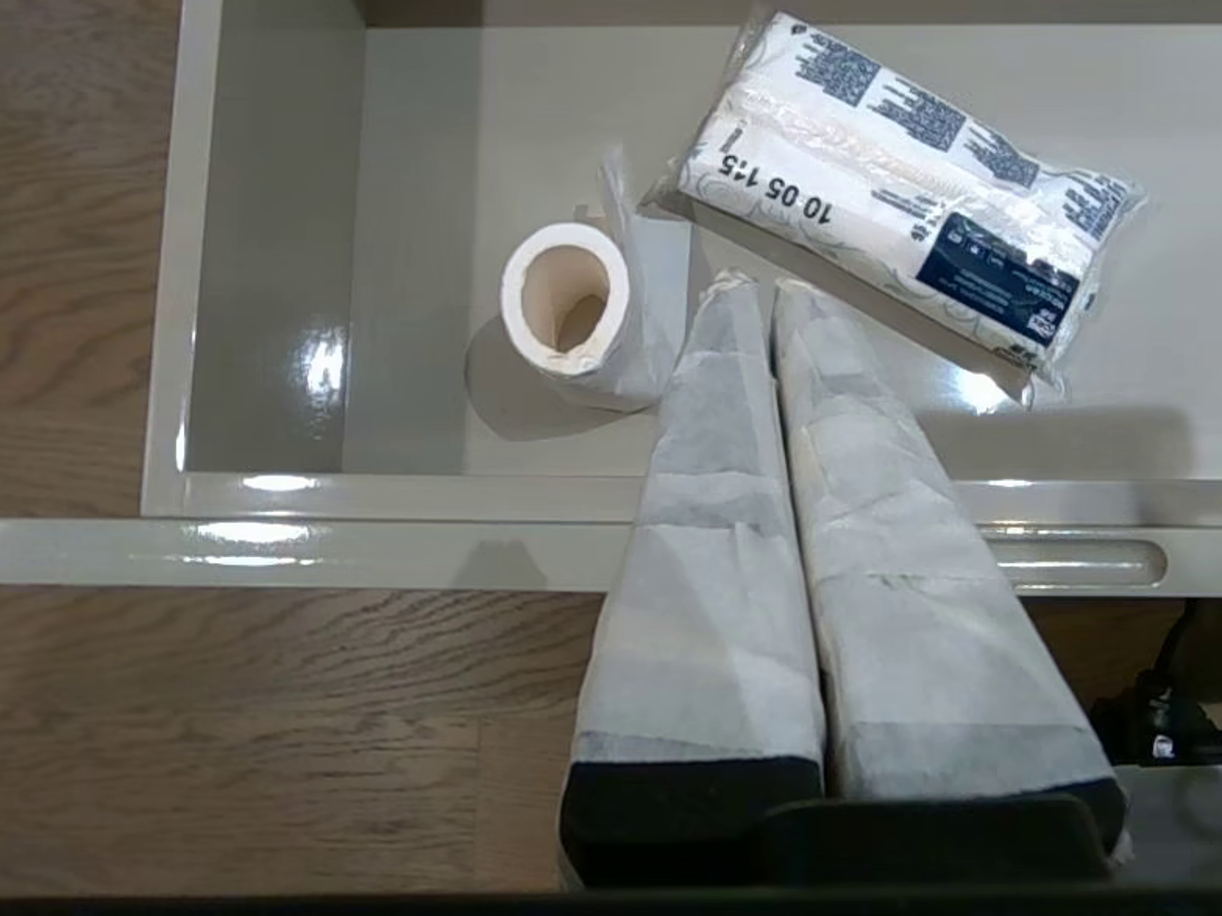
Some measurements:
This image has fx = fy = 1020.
Taking its longest dimension, the printed pack measures about 195 mm.
The estimated depth of the printed pack from the camera is 457 mm.
The printed pack has a width of 94 mm.
